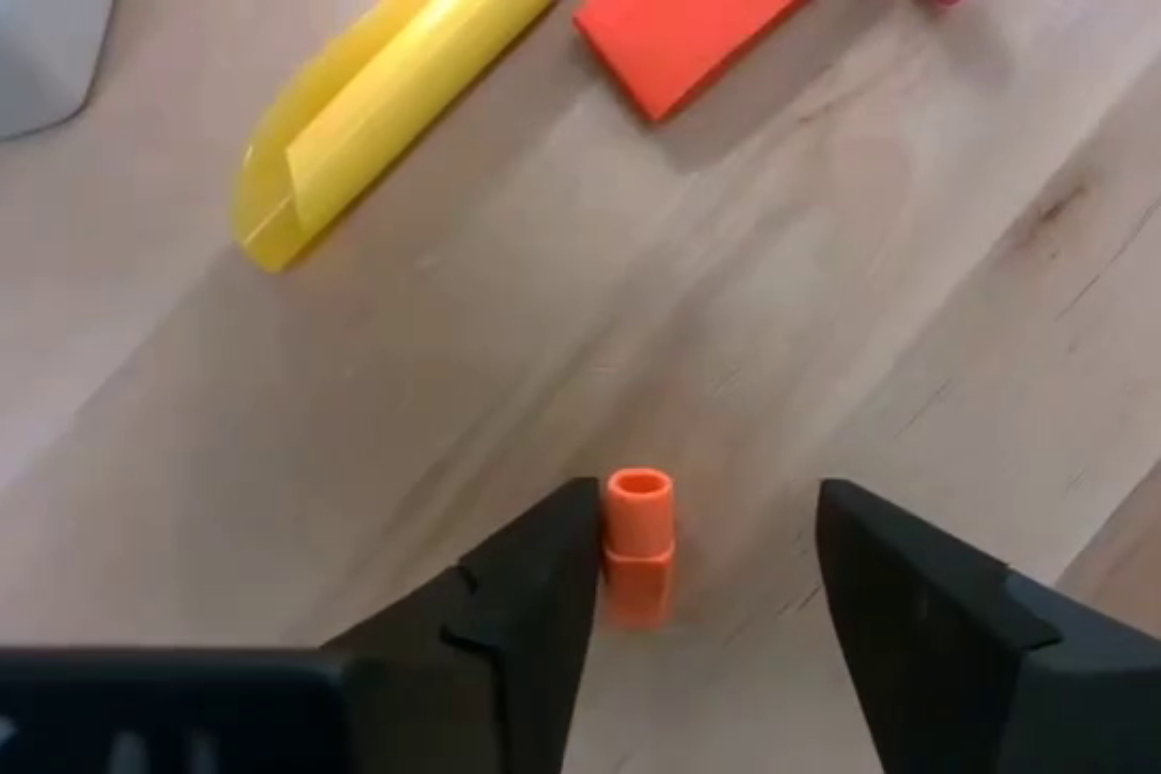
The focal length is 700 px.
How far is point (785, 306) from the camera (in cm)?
10.1
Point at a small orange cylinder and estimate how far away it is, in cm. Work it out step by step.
Position in the image: (639, 538)
Opposite edges: (639, 467), (639, 626)
Span in the image = 626 - 467 = 159 px
True span ≈ 2.3 cm
Depth = focal length · true span / span in the image = 700 · 2.3 / 159 = 10.1 cm
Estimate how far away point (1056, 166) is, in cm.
10.3
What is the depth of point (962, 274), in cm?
10.3
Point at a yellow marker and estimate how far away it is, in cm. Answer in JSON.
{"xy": [373, 106], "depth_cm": 9.4}
